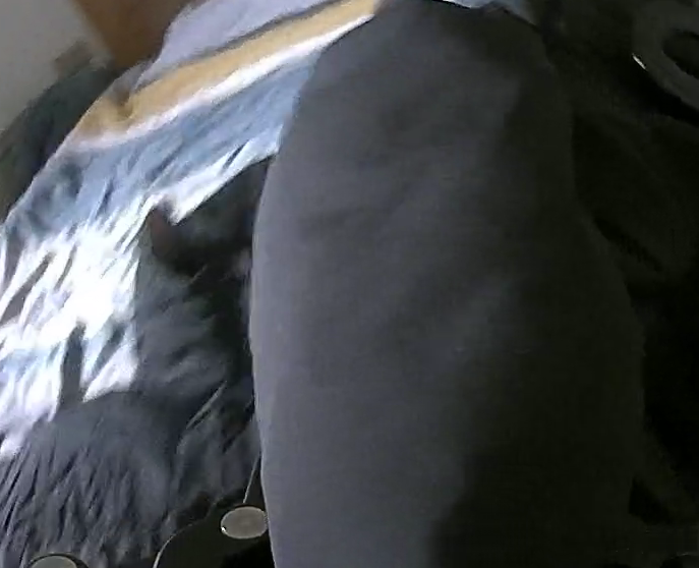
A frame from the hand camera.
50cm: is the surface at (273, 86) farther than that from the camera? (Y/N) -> Y.
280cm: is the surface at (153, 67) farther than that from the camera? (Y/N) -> N.
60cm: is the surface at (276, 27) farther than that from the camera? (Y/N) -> Y.
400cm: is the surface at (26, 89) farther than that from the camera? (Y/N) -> N.
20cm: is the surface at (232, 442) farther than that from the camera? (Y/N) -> Y.
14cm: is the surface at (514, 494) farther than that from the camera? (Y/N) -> N.
